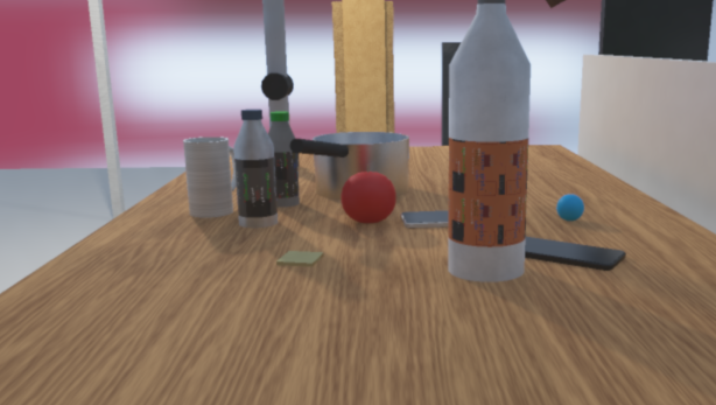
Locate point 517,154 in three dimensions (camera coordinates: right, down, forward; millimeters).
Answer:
(170, -51, 754)

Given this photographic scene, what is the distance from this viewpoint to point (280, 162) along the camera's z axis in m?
1.150

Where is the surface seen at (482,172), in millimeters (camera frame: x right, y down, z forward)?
(132, -32, 753)

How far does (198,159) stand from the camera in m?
1.089

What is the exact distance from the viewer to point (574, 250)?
2.813ft

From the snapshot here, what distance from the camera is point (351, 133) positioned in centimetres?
134.0

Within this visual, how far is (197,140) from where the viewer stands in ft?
3.742

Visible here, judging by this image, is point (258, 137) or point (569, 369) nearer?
point (569, 369)

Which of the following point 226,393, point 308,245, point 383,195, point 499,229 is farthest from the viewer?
point 383,195

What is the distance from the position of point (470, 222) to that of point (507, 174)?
0.216ft

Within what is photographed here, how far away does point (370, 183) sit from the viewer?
1.011m

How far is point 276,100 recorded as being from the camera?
1487 mm

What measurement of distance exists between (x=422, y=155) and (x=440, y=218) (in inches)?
25.41

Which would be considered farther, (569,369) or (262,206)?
(262,206)

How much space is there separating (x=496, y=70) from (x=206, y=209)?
54.9 centimetres

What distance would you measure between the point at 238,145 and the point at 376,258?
28.2 cm

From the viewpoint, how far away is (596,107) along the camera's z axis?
164.9cm

